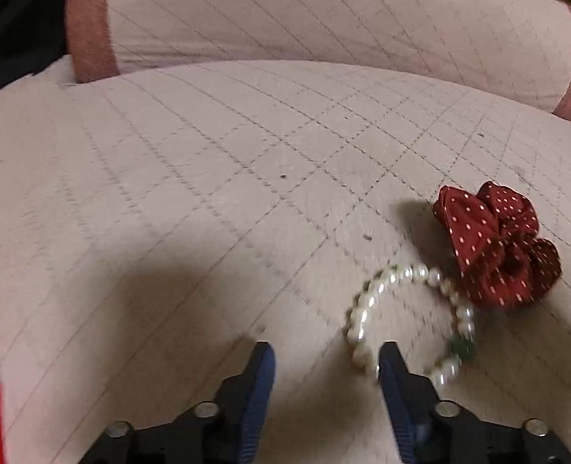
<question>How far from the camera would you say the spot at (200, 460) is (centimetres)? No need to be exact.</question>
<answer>6 centimetres</answer>
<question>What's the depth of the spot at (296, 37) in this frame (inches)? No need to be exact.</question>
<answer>12 inches</answer>
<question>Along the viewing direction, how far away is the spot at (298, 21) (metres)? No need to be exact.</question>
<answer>0.28 metres</answer>
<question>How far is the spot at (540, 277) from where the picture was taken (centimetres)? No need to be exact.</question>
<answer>13 centimetres</answer>
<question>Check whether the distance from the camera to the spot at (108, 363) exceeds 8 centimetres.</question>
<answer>yes</answer>
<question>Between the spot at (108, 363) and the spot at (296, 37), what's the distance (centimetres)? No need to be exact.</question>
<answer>34 centimetres</answer>
